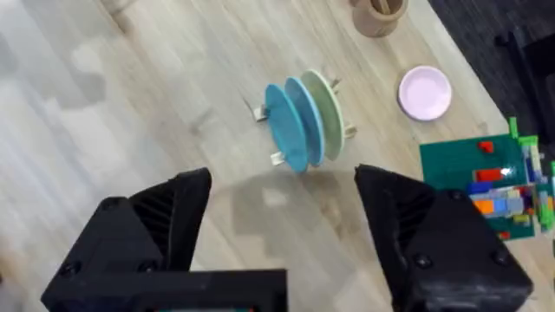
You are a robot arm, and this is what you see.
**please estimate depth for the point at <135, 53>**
roughly 44.6 cm

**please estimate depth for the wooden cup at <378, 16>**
roughly 41.4 cm

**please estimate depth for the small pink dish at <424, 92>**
roughly 46.8 cm

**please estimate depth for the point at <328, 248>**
roughly 46.1 cm

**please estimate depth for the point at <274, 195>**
roughly 45.7 cm

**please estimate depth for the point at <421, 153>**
roughly 47.3 cm

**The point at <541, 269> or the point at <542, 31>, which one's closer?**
the point at <541, 269>

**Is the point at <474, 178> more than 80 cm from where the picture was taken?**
no

